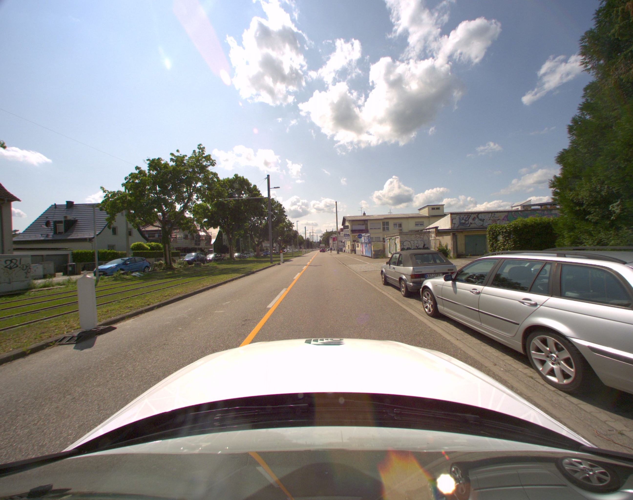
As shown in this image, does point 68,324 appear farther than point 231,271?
No

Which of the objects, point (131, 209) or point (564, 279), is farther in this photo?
point (131, 209)

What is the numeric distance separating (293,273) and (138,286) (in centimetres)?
809

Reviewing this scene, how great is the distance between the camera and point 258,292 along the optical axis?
8657 mm

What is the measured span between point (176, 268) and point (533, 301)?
25720 mm

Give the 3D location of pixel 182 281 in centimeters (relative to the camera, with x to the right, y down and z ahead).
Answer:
(-783, 186, 1338)

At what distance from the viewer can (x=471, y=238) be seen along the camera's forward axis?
24.3 metres

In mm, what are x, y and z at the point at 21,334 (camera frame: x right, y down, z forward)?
(-6579, 1861, 5202)

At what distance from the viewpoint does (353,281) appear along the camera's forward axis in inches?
423

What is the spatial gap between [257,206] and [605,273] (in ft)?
122

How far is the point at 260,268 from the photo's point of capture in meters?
19.3

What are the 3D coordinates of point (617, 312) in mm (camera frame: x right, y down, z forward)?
(2591, 549, 2065)

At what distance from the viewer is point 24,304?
8.96m

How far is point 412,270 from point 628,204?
232 inches

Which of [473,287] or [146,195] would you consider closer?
[473,287]

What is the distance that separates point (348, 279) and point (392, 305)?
5.31 metres

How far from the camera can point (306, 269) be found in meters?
17.2

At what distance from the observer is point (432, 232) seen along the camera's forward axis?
24.8m

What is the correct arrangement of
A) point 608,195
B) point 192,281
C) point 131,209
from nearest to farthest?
point 608,195 → point 192,281 → point 131,209

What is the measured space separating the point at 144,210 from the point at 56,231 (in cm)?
2343

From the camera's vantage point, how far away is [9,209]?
1996 cm

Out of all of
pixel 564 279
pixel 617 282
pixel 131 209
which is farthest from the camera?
pixel 131 209

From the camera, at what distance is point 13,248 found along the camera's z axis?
20127 mm
